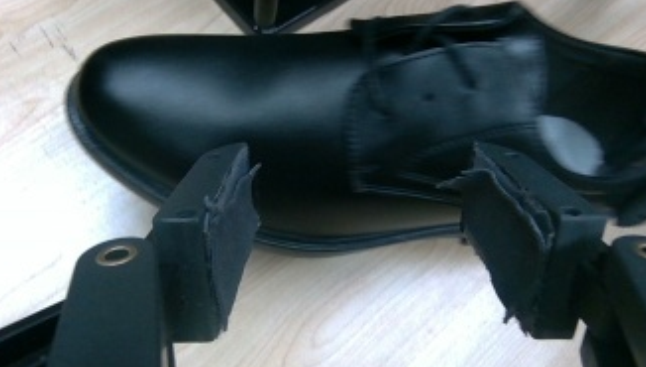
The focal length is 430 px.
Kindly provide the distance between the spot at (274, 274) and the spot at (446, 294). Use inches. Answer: 4.3 in.
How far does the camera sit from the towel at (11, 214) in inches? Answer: Towel not visible.
